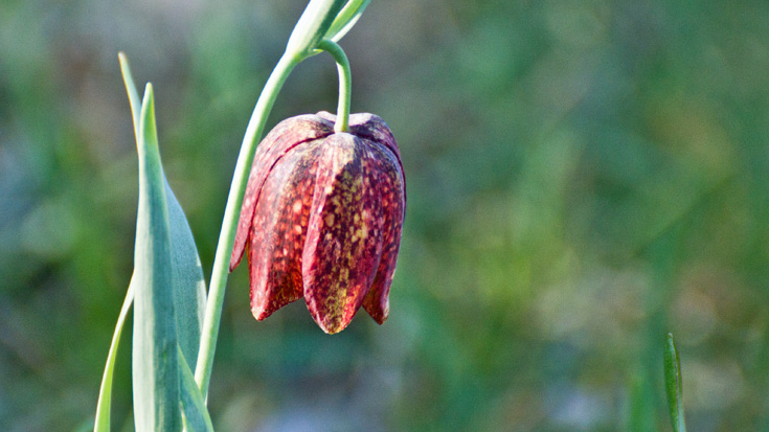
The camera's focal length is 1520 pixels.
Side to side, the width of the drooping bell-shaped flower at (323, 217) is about 0.024 m.
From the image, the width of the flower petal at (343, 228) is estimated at 0.010 m.
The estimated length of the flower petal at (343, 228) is 0.029 m.
